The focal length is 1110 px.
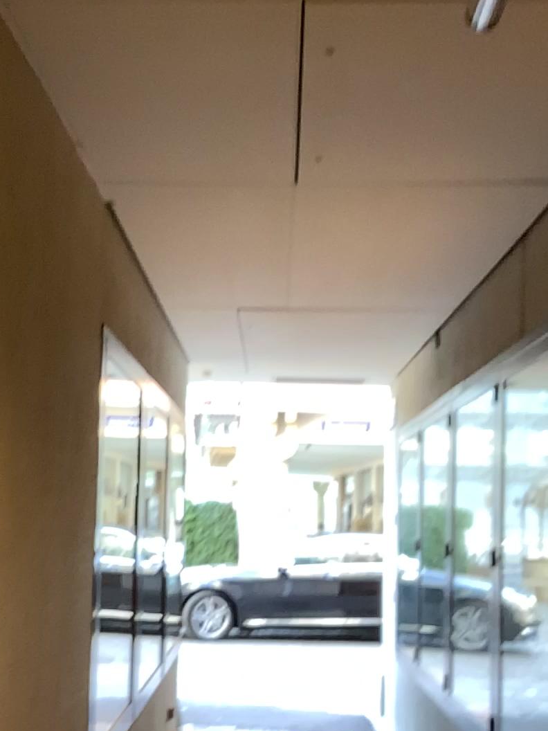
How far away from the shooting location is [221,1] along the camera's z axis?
243 centimetres

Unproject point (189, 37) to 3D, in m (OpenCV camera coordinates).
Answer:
(-0.19, -0.75, 2.61)

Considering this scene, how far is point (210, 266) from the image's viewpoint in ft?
16.5

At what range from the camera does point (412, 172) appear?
3572 mm

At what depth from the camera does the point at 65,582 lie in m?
3.34

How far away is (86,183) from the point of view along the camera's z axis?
3644 mm

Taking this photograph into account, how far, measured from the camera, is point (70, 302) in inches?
133

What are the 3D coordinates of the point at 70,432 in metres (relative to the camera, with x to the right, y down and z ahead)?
(-0.63, 0.21, 3.41)

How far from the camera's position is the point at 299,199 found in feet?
12.7

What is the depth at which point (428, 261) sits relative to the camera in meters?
4.77

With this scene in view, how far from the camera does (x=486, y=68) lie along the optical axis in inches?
109

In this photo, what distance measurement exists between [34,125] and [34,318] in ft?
1.58

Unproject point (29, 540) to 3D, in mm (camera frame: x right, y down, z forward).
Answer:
(-634, 454, 2832)
